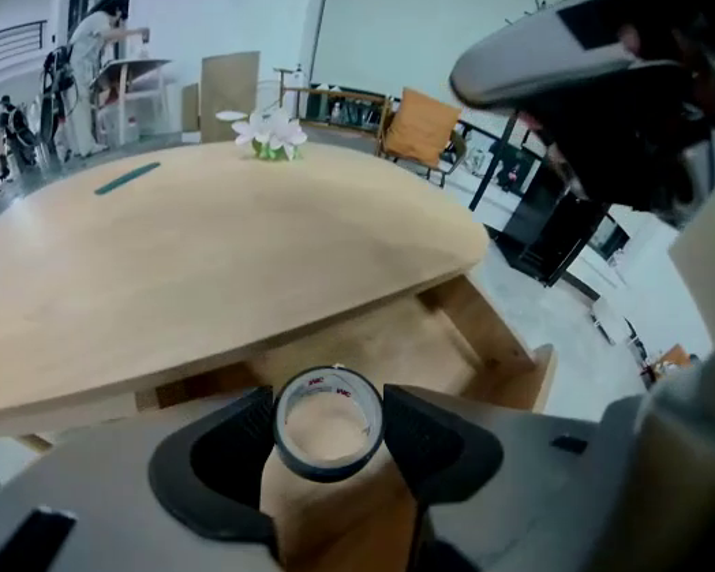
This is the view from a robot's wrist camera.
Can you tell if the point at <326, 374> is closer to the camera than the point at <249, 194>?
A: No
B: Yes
B

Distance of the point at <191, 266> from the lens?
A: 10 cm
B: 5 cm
A

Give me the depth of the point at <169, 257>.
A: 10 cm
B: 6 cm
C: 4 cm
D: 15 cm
A

